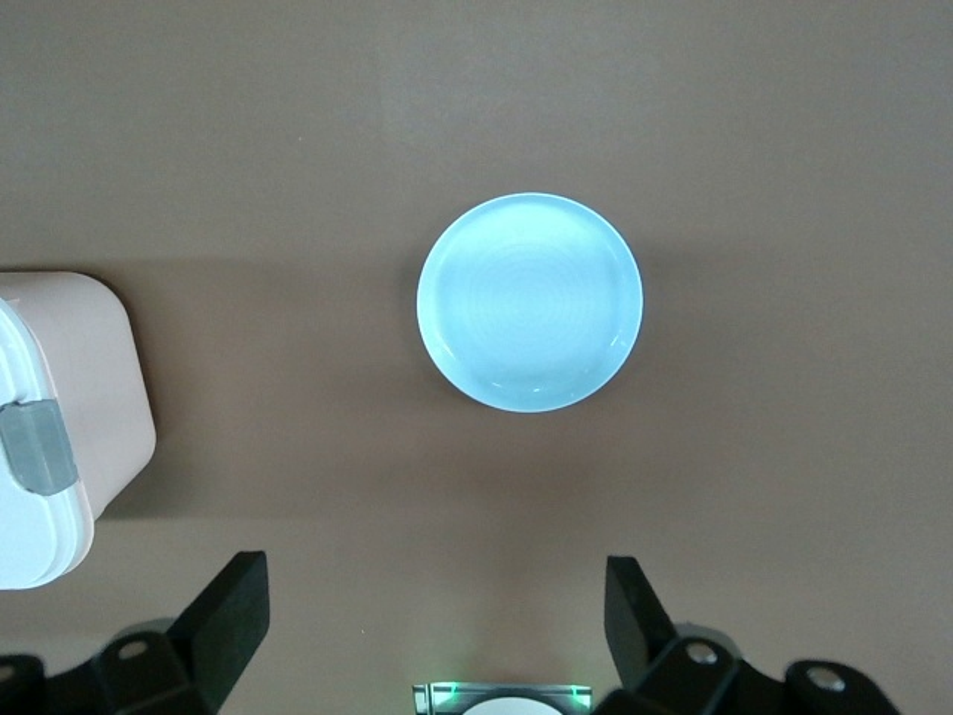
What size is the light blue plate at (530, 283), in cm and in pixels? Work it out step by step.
True size ≈ 18.4 cm
Edge pixels: (417, 303), (642, 303)
Size in the image = 642 - 417 = 225 px
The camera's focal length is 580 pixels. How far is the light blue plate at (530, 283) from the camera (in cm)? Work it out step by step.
Distance from the camera = focal length * true size / size in the image = 580 * 18.4 / 225 = 47.4 cm
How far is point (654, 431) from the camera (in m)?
0.52
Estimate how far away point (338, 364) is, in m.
0.52
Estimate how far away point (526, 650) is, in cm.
61.5
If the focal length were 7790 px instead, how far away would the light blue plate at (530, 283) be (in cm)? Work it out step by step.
Distance from the camera = focal length * true size / size in the image = 7790 * 18.4 / 225 = 637.0 cm
